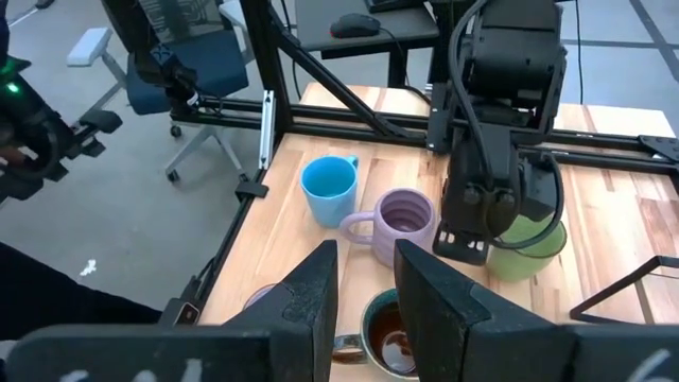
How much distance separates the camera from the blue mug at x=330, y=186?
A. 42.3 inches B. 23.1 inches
B
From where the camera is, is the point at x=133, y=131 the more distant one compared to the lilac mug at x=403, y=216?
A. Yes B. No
A
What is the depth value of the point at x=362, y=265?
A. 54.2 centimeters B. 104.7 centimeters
A
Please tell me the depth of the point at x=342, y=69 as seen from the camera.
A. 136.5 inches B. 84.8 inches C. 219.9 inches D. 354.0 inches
B
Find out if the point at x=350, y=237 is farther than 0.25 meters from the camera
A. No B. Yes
B
